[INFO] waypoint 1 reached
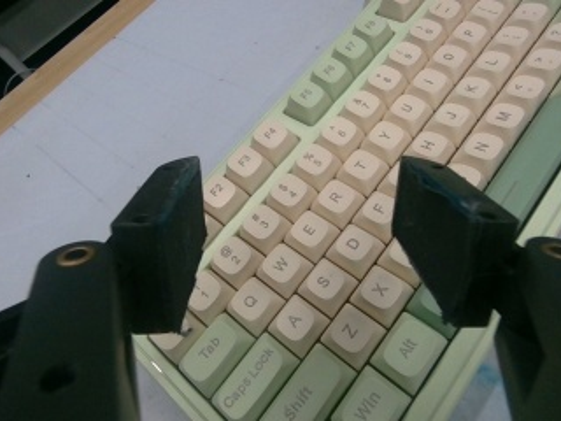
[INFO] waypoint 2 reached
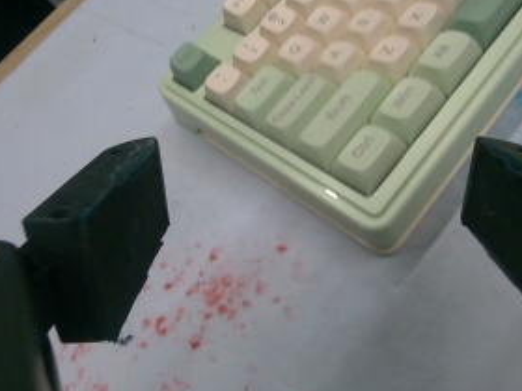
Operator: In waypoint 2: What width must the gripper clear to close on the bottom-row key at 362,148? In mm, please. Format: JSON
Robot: {"result_mm": 17}
